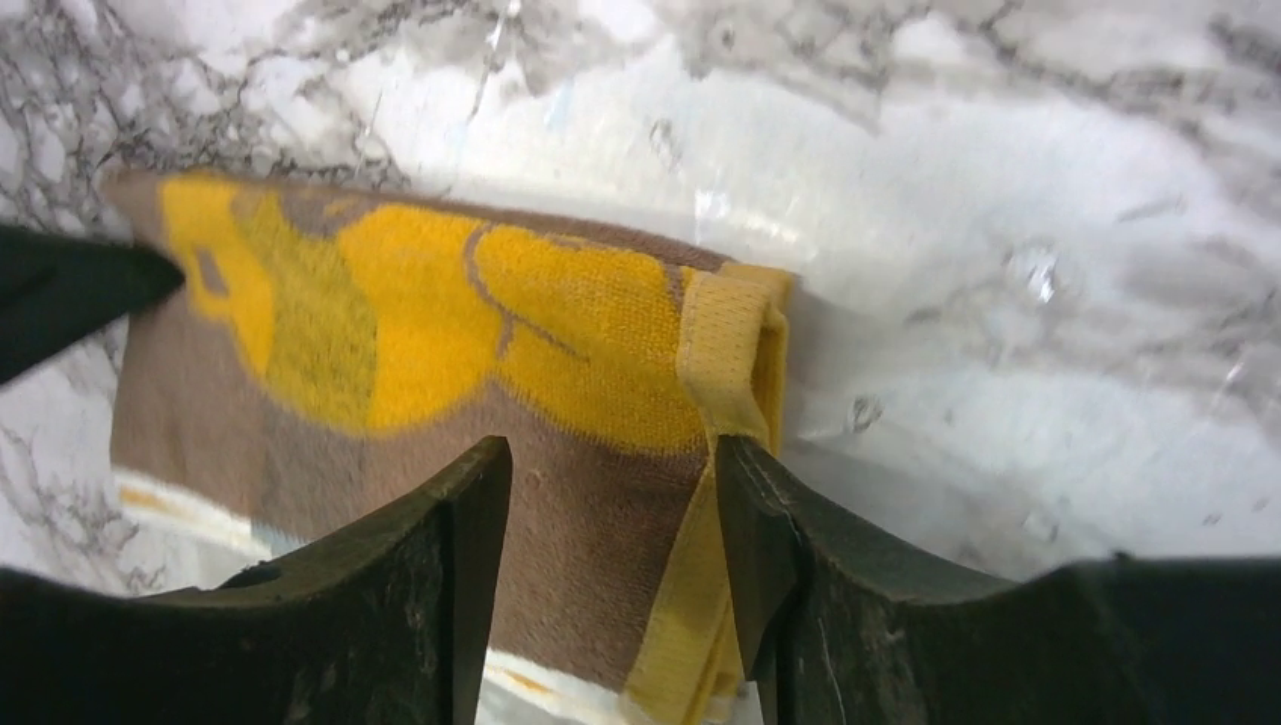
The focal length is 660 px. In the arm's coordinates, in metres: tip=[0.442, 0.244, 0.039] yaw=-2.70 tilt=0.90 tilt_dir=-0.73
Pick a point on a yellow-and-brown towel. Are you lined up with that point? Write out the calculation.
Yellow-and-brown towel: pixel (388, 325)
Spot straight below the gripper: (639, 439)
Offset right in the picture ≈ -0.080 m
Offset up in the picture ≈ 0.028 m
Picture right, in the arm's axes = (cos(yaw), sin(yaw)) = (cos(-2.70), sin(-2.70)) = (-0.904, -0.427)
Picture up, in the arm's axes = (-sin(yaw), cos(yaw)) = (0.427, -0.904)
Move = offset right × picture right + offset up × picture up = -0.080 × (-0.904, -0.427) + 0.028 × (0.427, -0.904) = (0.084, 0.009) m
New position = tip + move = (0.442, 0.244) + (0.084, 0.009) = (0.526, 0.253) m
Distance to move = √(0.084² + 0.009²) = 0.084 m
Lined up (within 0.02 m)? 0.084 ≥ 0.02, so no
